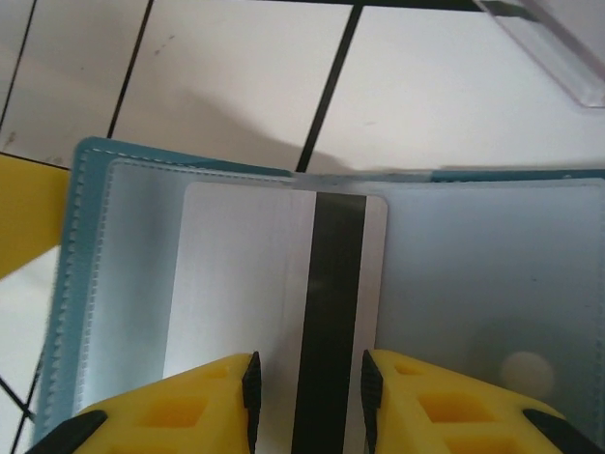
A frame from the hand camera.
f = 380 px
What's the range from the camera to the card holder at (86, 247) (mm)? 101 millimetres.
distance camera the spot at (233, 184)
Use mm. 101 millimetres.
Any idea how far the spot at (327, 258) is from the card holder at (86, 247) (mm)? 64 millimetres.
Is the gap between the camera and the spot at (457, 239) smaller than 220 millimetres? Yes.
